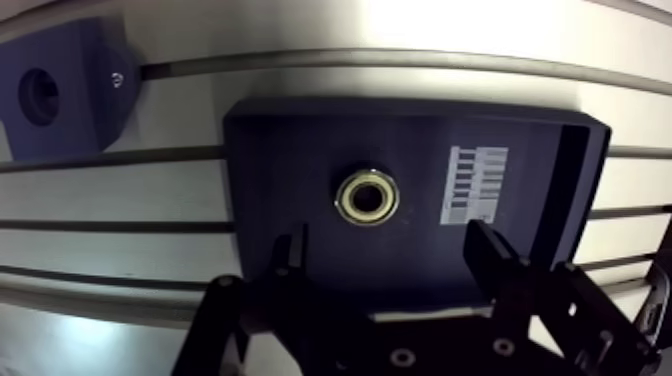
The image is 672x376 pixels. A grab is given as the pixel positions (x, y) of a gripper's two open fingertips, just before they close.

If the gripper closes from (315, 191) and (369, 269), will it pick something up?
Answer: No

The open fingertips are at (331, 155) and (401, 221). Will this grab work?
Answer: Yes

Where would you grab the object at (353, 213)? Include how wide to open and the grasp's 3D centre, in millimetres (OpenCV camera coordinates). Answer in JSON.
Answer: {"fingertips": [[316, 203], [415, 181]], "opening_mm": 56, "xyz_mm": [25, 0, 211]}

